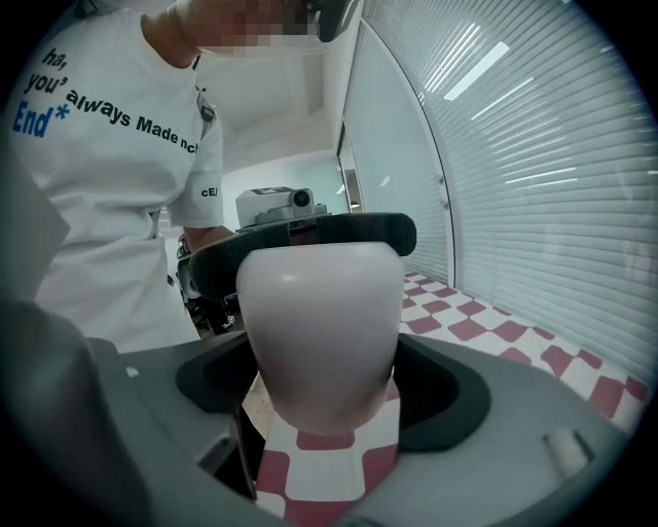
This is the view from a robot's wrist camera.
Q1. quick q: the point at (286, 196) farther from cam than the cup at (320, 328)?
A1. yes

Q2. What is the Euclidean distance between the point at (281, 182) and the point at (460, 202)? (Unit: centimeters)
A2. The distance is about 273cm.

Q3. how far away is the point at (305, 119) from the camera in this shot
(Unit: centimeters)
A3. Looks like 239cm.

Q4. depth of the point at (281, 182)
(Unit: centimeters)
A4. Approximately 253cm.

